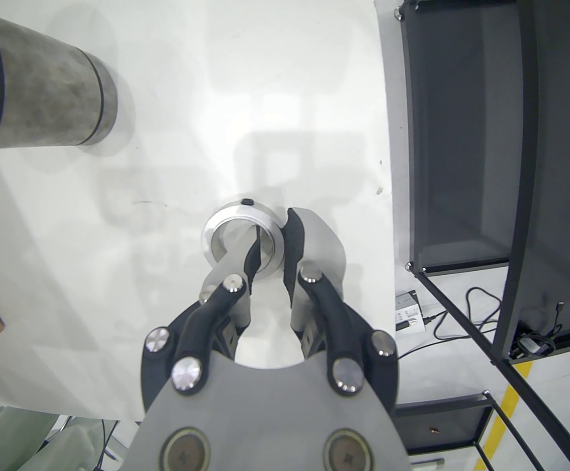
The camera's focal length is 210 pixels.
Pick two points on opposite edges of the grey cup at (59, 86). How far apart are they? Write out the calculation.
Actual size ≈ 4.8 cm
Opposite edges: (59, 40), (59, 146)
Size in pixels = 146 - 40 = 106 px
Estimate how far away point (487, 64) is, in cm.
46.8
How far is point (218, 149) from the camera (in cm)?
11.6
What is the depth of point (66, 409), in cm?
22.9
